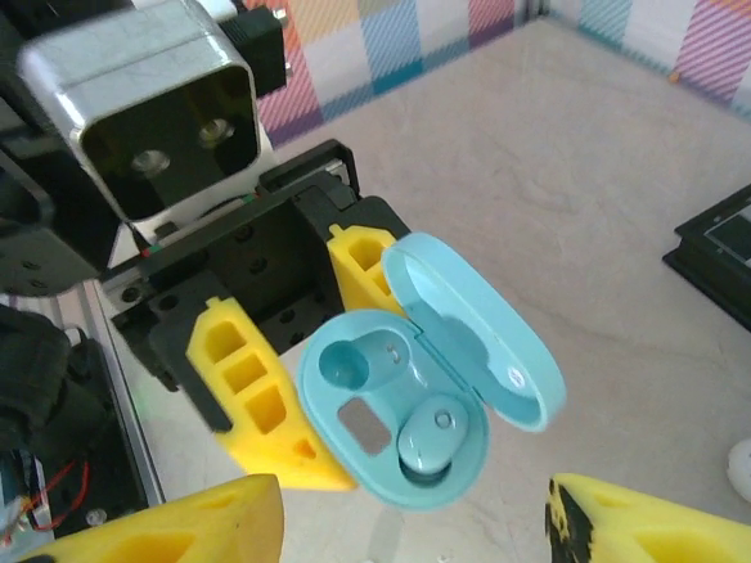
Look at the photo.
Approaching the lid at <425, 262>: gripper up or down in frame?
Up.
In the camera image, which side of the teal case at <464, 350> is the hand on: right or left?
Left.
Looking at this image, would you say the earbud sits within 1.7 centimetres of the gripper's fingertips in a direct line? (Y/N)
N.
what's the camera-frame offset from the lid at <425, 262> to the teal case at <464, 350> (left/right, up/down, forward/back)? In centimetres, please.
1.2 centimetres right / 2.2 centimetres down / 2.5 centimetres forward.
